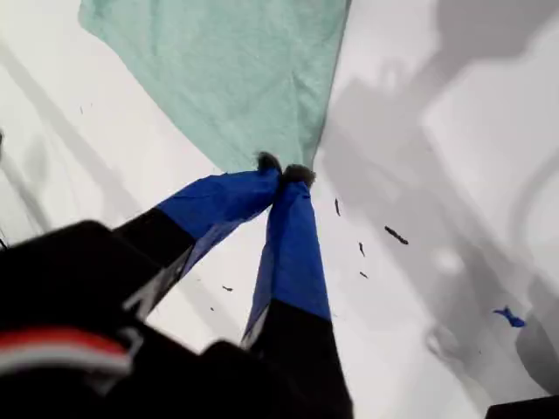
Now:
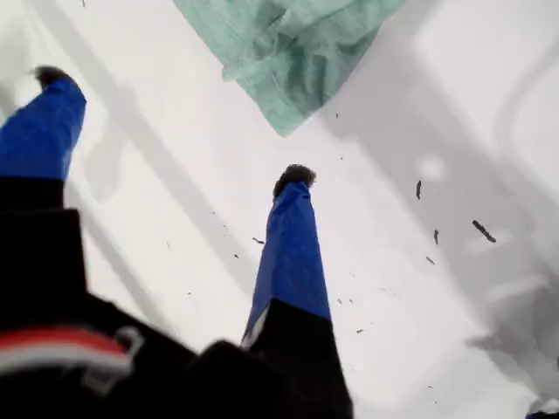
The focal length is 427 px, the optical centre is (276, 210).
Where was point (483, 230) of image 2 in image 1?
[395, 235]
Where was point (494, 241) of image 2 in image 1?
[407, 243]
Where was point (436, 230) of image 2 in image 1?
[360, 242]
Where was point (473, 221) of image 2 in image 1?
[385, 227]
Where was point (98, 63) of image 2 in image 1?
[94, 155]
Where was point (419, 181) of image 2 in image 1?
[337, 198]
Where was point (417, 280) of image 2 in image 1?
[358, 296]
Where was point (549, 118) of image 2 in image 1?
[418, 121]
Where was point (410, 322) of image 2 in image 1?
[362, 343]
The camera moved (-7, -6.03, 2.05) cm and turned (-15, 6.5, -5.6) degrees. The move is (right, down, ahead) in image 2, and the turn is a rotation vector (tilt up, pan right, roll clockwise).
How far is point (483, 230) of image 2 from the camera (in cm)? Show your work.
In image 1: (395, 235)
Lens distortion: small
With the camera's turn undone = (395, 235) rotated by (15, -6.5, 5.6) degrees = (348, 132)
Shift in x = 348 - 483 = -135 px
Pixels from centre = 348 - 276 = 72 px
Depth = (focal length * move right - pixels from centre * move ahead) / shift = (427 * (-7) - 72 * 2.05) / (-135) = (-2989 - 147.6) / (-135) = -3136.6 / (-135) = 23.2 cm
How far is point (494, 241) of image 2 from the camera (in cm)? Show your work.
In image 1: (407, 243)
Lens distortion: small
With the camera's turn undone = (407, 243) rotated by (15, -6.5, 5.6) degrees = (358, 141)
Shift in x = 358 - 494 = -136 px
Pixels from centre = 358 - 276 = 82 px
Depth = (focal length * move right - pixels from centre * move ahead) / shift = (427 * (-7) - 82 * 2.05) / (-136) = (-2989 - 168.1) / (-136) = -3157.1 / (-136) = 23.2 cm
